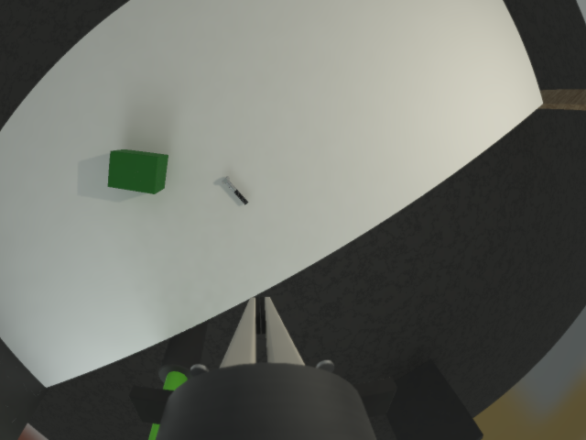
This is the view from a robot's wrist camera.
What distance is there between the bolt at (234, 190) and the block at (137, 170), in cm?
15.1 centimeters.
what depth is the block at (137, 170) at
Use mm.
344 millimeters.
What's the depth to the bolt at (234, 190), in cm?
41.7 centimeters.
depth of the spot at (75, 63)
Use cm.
31.4 centimeters.
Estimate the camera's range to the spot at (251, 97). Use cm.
39.0 centimeters.
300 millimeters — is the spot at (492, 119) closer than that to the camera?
No.
